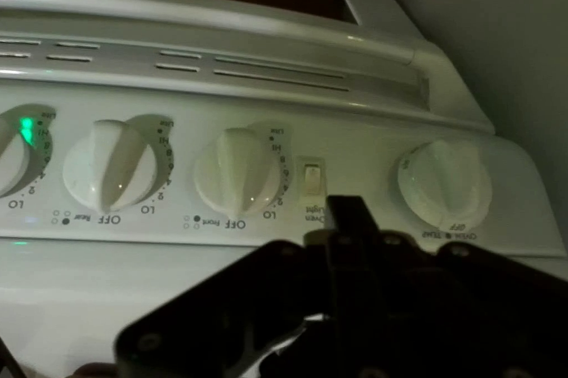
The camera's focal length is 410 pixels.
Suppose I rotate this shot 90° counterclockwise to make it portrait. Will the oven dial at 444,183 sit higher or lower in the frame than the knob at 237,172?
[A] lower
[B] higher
B
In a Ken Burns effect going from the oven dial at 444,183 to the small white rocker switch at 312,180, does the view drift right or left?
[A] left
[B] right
A
